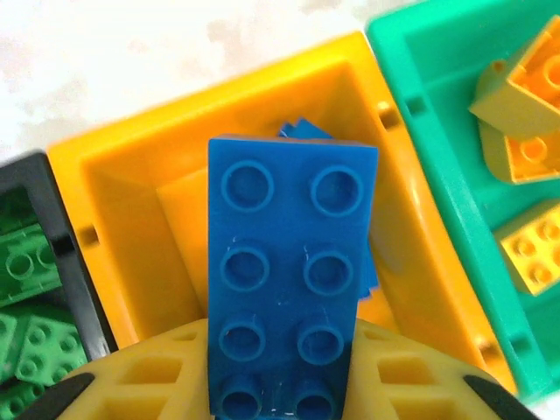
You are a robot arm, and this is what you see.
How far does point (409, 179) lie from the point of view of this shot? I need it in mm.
119 millimetres
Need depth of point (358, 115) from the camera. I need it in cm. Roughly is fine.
13 centimetres
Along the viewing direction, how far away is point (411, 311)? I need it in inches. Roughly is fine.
6 inches
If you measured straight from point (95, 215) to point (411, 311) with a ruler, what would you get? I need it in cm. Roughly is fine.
14 centimetres
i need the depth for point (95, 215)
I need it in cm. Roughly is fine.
12 centimetres
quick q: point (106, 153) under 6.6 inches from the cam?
yes
